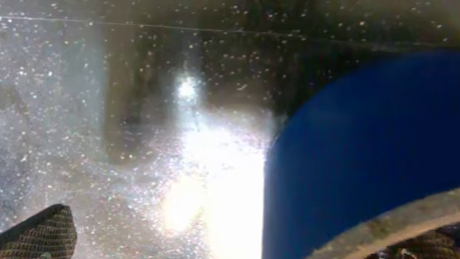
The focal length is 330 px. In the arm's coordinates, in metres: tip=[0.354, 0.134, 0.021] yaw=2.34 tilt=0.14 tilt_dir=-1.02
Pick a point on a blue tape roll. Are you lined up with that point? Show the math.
Blue tape roll: at (352, 165)
Spot straight below the gripper: (232, 175)
Offset right in the picture ≈ 0.027 m
Offset up in the picture ≈ 0.035 m
Picture right, in the arm's axes = (cos(yaw), sin(yaw)) = (cos(2.34), sin(2.34)) = (-0.696, 0.718)
Picture up, in the arm's axes = (-sin(yaw), cos(yaw)) = (-0.718, -0.696)
Move = offset right * picture right + offset up * picture up = 0.027 * (-0.696, 0.718) + 0.035 * (-0.718, -0.696) = (-0.044, -0.005) m
New position = tip + move = (0.354, 0.134) + (-0.044, -0.005) = (0.310, 0.129) m
Distance to move = sqrt((-0.044)^2 + (-0.005)^2) = 0.044 m
Lined up (within 0.02 m)? 0.044 >= 0.02, so no
